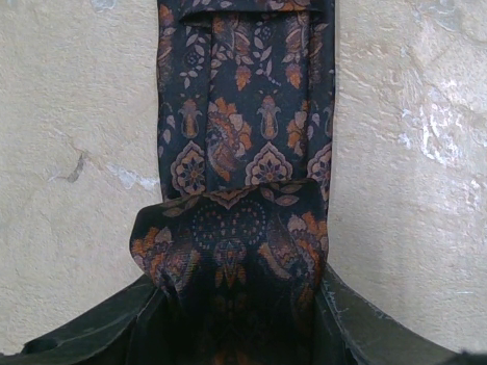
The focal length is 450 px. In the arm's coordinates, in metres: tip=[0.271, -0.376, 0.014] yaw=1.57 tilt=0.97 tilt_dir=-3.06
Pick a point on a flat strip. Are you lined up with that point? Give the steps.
Flat strip: pixel (246, 68)
Spot straight below the gripper: (248, 256)
Offset right in the image ≈ -0.001 m
Offset up in the image ≈ 0.063 m
Image right, in the arm's axes = (cos(yaw), sin(yaw)) = (cos(1.57), sin(1.57)) = (0.001, 1.000)
Image up, in the arm's axes = (-sin(yaw), cos(yaw)) = (-1.000, 0.001)
Move = offset right × image right + offset up × image up = -0.001 × (0.001, 1.000) + 0.063 × (-1.000, 0.001) = (-0.063, -0.001) m
New position = tip + move = (0.271, -0.376) + (-0.063, -0.001) = (0.208, -0.377) m
Distance to move = √((-0.063)² + (-0.001)²) = 0.063 m
Lined up (within 0.02 m)? 0.063 ≥ 0.02, so no
